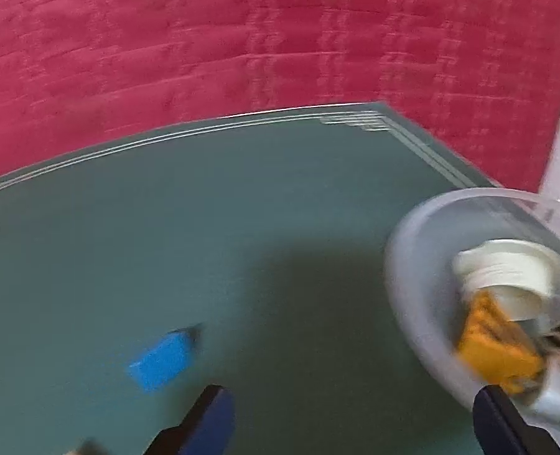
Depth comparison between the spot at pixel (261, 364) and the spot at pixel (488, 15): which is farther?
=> the spot at pixel (488, 15)
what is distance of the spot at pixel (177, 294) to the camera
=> 23.5 cm
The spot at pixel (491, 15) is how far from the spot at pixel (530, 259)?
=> 54.9 cm
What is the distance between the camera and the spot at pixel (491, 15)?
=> 50.6 cm
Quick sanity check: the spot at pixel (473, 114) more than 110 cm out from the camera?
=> no
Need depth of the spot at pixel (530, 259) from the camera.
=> 17.3 cm
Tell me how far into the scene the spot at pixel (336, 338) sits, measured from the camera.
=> 20.2 cm
